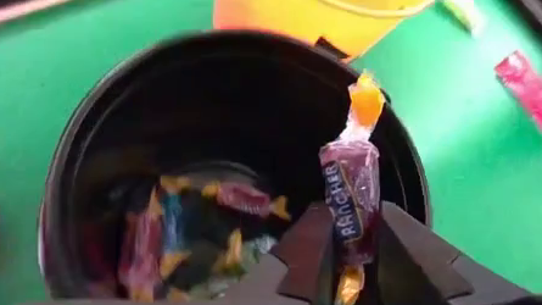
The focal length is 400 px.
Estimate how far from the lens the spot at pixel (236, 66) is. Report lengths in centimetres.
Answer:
18.7 cm from the camera.
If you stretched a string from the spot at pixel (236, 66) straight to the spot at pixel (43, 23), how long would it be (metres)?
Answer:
The distance is about 0.169 m.
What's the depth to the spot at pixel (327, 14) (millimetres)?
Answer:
Depth: 204 mm.
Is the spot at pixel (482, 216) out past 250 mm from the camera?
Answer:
yes
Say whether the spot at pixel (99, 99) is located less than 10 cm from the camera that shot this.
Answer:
no
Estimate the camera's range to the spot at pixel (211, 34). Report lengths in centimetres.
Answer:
About 16.8 cm from the camera.
